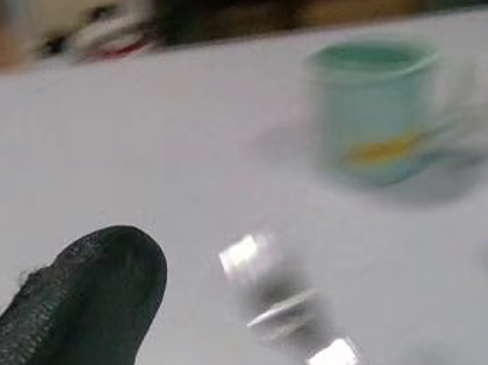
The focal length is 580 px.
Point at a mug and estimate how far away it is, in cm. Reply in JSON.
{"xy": [373, 83], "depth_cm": 33.7}
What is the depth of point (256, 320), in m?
0.27
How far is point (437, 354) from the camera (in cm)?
25.1
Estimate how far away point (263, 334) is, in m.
0.27
